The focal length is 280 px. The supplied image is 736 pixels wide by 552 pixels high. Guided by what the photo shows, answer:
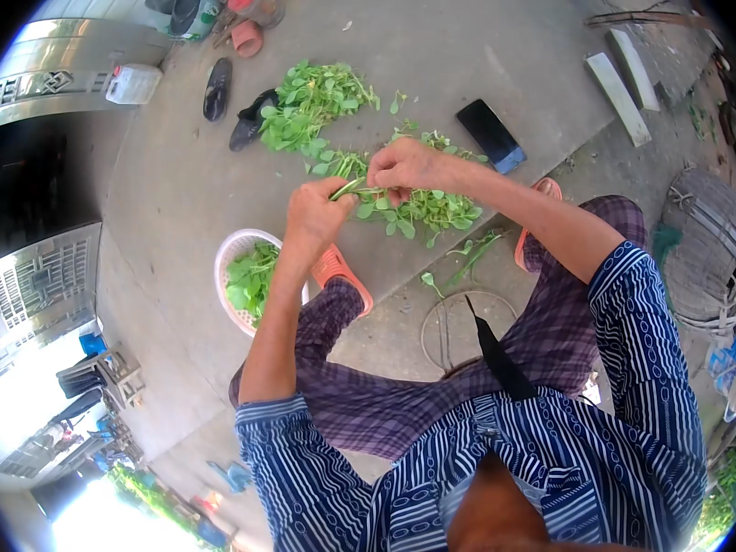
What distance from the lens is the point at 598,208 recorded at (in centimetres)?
23.5

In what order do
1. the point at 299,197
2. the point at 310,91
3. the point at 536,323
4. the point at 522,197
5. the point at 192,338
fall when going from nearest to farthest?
the point at 522,197
the point at 299,197
the point at 536,323
the point at 310,91
the point at 192,338

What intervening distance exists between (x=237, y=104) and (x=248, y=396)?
78.9 centimetres

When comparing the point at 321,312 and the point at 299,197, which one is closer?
the point at 299,197

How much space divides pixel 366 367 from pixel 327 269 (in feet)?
1.174

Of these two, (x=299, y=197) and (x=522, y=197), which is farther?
(x=299, y=197)

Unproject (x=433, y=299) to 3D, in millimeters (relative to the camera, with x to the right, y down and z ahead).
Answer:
(168, 59, 708)

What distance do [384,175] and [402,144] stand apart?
0.041 meters

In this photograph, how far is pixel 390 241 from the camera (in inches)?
25.29

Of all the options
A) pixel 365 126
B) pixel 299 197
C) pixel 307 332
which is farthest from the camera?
pixel 365 126

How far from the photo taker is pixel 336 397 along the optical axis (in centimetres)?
35.8

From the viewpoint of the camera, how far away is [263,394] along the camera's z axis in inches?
10.43

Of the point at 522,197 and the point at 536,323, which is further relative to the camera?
the point at 536,323

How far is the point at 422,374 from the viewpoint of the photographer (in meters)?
0.791

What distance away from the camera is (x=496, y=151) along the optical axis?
501mm

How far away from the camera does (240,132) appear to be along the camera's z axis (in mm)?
626

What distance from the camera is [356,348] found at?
32.14 inches

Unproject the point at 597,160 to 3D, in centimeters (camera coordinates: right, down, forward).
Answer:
(56.8, -29.4, 48.3)

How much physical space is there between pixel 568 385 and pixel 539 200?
0.282m

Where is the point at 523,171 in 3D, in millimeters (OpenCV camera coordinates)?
(323, -221, 494)

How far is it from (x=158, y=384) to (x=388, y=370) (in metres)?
1.352

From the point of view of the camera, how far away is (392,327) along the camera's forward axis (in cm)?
76.0

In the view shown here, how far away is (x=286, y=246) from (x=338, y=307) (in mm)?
326
